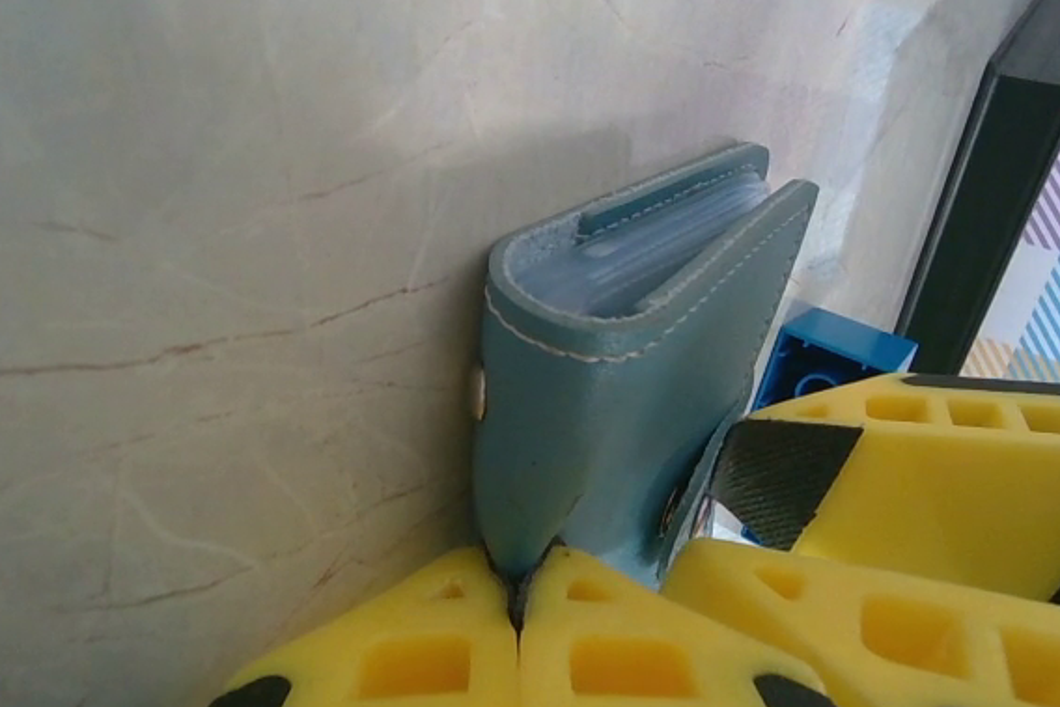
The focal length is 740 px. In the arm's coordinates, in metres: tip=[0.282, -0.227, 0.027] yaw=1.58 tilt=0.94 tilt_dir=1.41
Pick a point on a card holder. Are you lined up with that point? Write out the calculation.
Card holder: at (618, 374)
Going straight down, the gripper lands at: (449, 552)
Error right in the picture ≈ 0.006 m
Error up in the picture ≈ 0.035 m
Picture right, in the arm's axes = (cos(yaw), sin(yaw)) = (cos(1.58), sin(1.58)) = (-0.009, 1.000)
Picture up, in the arm's axes = (-sin(yaw), cos(yaw)) = (-1.000, -0.009)
Move = error right × picture right + error up × picture up = 0.006 × (-0.009, 1.000) + 0.035 × (-1.000, -0.009) = (-0.035, 0.006) m
Goal = tip + move = (0.282, -0.227) + (-0.035, 0.006) = (0.247, -0.221) m
Length of the move = √((-0.035)² + 0.006²) = 0.036 m
Lined up (within 0.02 m)? 0.036 ≥ 0.02, so no
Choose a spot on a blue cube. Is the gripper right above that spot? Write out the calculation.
Blue cube: at (838, 359)
Going straight down, the gripper lands at: (449, 552)
Error right in the picture ≈ 0.136 m
Error up in the picture ≈ -0.041 m, ignoring height (the point only appears above the landing spot because of the viewpoint)
Picture right, in the arm's axes = (cos(yaw), sin(yaw)) = (cos(1.58), sin(1.58)) = (-0.009, 1.000)
Picture up, in the arm's axes = (-sin(yaw), cos(yaw)) = (-1.000, -0.009)
Move = error right × picture right + error up × picture up = 0.136 × (-0.009, 1.000) + (-0.041) × (-1.000, -0.009) = (0.040, 0.136) m
Goal = tip + move = (0.282, -0.227) + (0.040, 0.136) = (0.322, -0.091) m
Length of the move = √(0.040² + 0.136²) = 0.142 m
Lined up (within 0.02 m)? 0.142 ≥ 0.02, so no
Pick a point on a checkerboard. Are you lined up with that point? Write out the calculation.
Checkerboard: at (1001, 150)
Going straight down, the gripper lands at: (449, 552)
Error right in the picture ≈ 0.388 m
Error up in the picture ≈ -0.057 m, ignoring height (the point only appears above the landing spot because of the viewpoint)
Picture right, in the arm's axes = (cos(yaw), sin(yaw)) = (cos(1.58), sin(1.58)) = (-0.009, 1.000)
Picture up, in the arm's axes = (-sin(yaw), cos(yaw)) = (-1.000, -0.009)
Move = error right × picture right + error up × picture up = 0.388 × (-0.009, 1.000) + (-0.057) × (-1.000, -0.009) = (0.054, 0.389) m
Goal = tip + move = (0.282, -0.227) + (0.054, 0.389) = (0.336, 0.162) m
Length of the move = √(0.054² + 0.389²) = 0.393 m
Lined up (within 0.02 m)? 0.393 ≥ 0.02, so no
